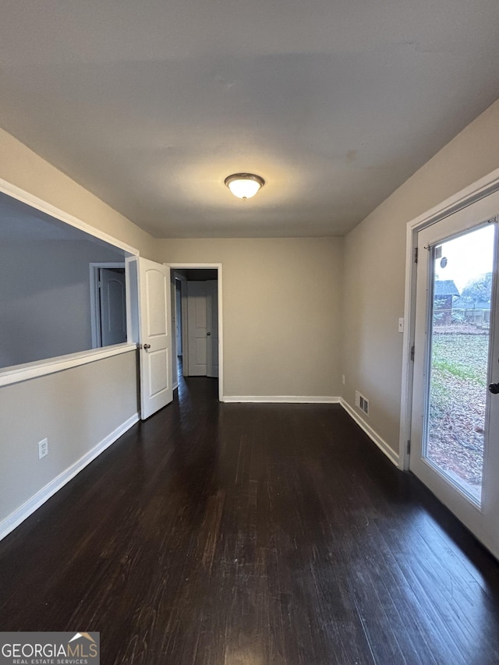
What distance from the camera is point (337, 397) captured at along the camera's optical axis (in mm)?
4344

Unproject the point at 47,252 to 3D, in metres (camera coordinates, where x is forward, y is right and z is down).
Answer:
(4.16, -2.87, -1.14)

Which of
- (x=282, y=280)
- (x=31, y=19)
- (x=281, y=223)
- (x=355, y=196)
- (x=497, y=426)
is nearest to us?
(x=31, y=19)

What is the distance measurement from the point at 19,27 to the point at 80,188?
1.47m

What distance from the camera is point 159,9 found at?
3.44 feet

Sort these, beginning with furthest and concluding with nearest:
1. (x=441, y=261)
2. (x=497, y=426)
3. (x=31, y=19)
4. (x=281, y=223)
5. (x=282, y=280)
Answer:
(x=282, y=280) → (x=281, y=223) → (x=441, y=261) → (x=497, y=426) → (x=31, y=19)

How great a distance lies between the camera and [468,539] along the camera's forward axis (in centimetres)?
171

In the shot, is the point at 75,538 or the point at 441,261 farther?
the point at 441,261

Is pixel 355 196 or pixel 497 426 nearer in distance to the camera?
pixel 497 426

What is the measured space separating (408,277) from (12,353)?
519 cm

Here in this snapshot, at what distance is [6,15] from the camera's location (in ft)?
3.49

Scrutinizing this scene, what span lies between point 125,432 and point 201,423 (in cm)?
85

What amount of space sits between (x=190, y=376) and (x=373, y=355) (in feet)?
13.3

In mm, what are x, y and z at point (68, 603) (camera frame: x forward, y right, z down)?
(1329, -825, 1231)

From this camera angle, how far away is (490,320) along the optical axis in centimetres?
162

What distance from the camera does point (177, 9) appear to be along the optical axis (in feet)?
3.44

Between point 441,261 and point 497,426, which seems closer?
point 497,426

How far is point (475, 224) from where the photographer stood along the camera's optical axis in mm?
1697

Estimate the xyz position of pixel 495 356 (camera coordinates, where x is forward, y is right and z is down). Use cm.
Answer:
(158, 133, 13)

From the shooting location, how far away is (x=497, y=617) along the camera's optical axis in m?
1.27

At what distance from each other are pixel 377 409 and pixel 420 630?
1939mm

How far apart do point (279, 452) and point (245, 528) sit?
1.06 meters

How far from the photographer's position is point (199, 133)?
1762 millimetres
